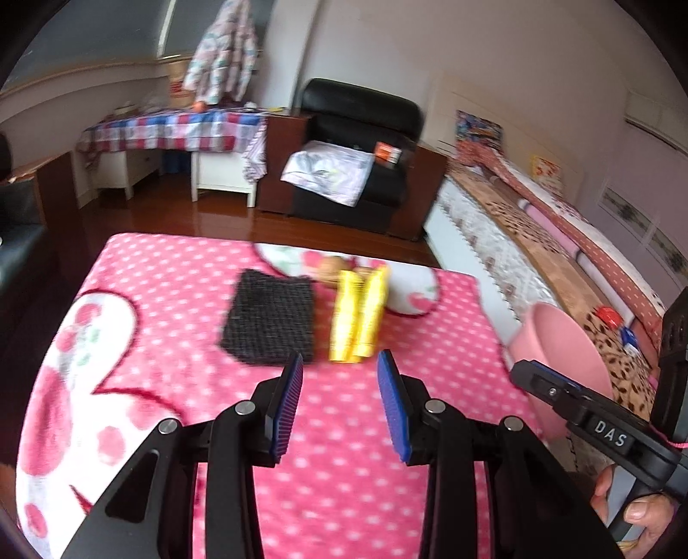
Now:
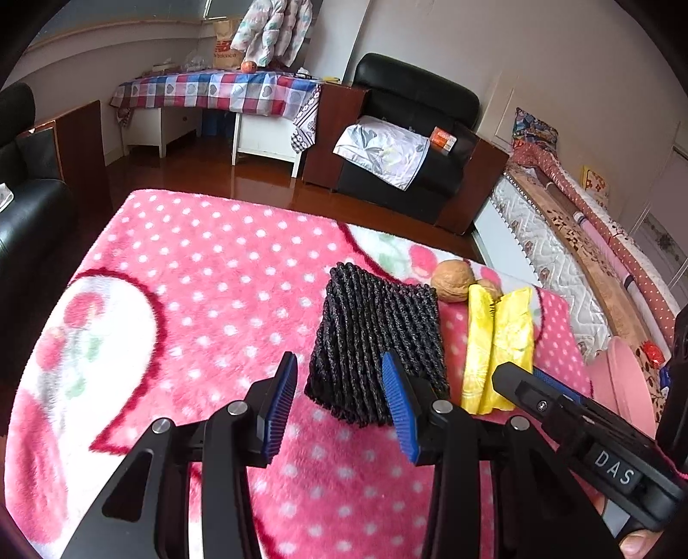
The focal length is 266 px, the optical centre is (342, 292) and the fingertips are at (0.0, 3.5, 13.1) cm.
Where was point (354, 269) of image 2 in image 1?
[253, 271]
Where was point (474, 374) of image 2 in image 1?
[340, 333]
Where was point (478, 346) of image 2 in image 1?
[345, 314]
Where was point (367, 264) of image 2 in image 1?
[269, 268]
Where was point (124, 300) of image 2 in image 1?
[114, 307]
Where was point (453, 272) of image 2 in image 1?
[327, 263]
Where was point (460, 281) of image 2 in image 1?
[333, 269]
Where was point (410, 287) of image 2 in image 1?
[292, 279]
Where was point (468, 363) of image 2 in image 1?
[337, 327]
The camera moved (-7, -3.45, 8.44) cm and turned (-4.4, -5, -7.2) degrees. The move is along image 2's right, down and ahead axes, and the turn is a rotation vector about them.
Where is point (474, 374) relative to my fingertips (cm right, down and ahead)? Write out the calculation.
In image 1: (340, 333)
Lens distortion: too large to triangulate
Depth by eye ≈ 15.1 cm
Right of the camera ≈ 8.5 cm
Down from the camera ≈ 5.4 cm
Offset = (right, down, depth) - fingertips = (8.5, 5.4, 15.1) - (0.0, 3.5, 13.1) = (8.5, 1.9, 2.0) cm
Between the fingers? no
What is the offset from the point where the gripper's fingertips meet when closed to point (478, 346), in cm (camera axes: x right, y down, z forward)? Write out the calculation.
In image 1: (345, 314)
Lens distortion: too large to triangulate
Depth by eye ≈ 15.9 cm
Right of the camera ≈ 9.1 cm
Down from the camera ≈ 3.7 cm
Offset = (right, down, depth) - fingertips = (9.1, 3.7, 15.9) - (0.0, 3.5, 13.1) = (9.1, 0.2, 2.8) cm
Between the fingers? no
